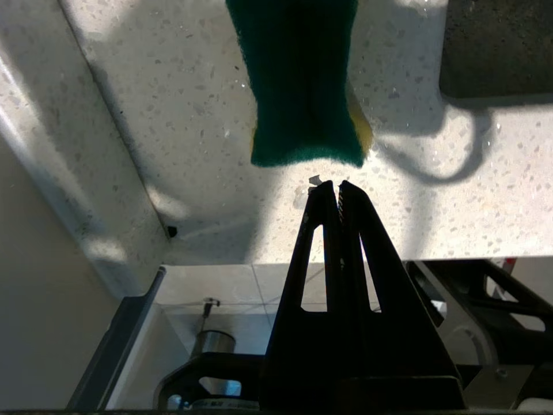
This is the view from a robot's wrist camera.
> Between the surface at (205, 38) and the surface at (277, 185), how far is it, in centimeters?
8.1 centimeters
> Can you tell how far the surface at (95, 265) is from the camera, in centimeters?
19.7 centimeters
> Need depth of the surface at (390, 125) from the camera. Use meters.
0.175 meters
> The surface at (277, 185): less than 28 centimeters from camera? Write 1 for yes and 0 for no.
1
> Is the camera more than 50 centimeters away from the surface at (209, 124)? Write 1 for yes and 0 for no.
0
